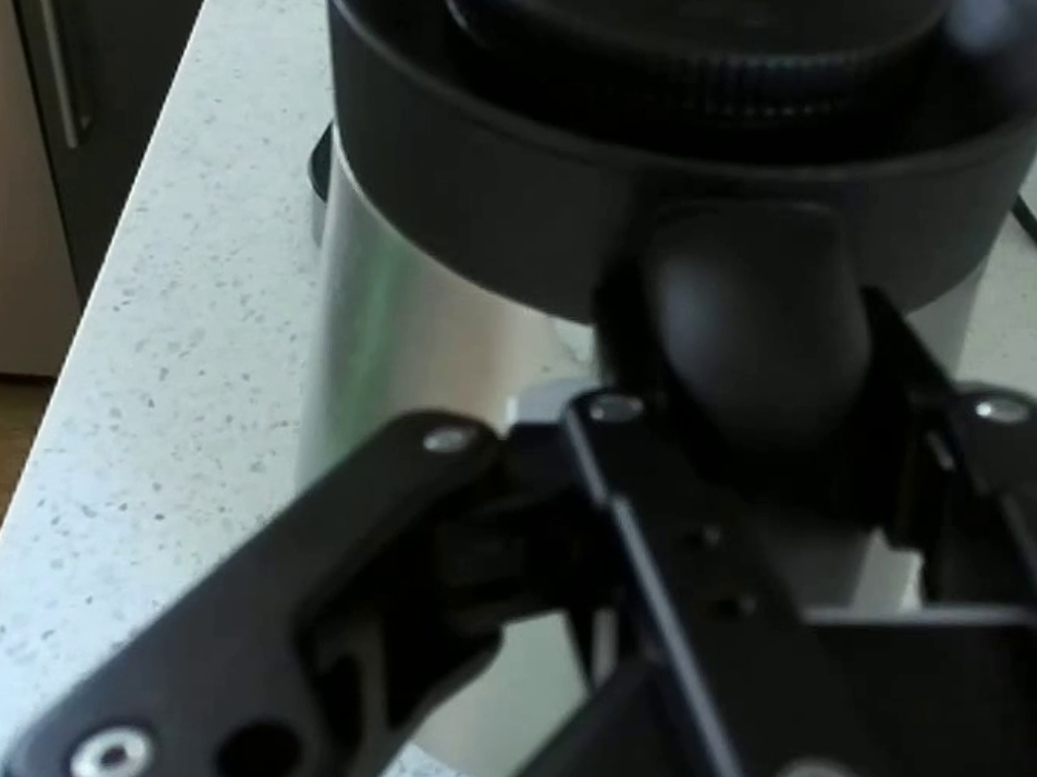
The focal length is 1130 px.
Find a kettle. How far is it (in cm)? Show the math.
Location: (702, 63)
Opposite edges: (331, 151), (1024, 173)
Size in the image = √((1024 − 331)² + (173 − 151)²) = 693 px
True size ≈ 10.9 cm
Distance from the camera = focal length × true size ÷ size in the image = 1130 × 10.9 ÷ 693 = 17.8 cm
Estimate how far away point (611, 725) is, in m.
0.084
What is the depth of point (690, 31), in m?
0.166
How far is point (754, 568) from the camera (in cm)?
9.2
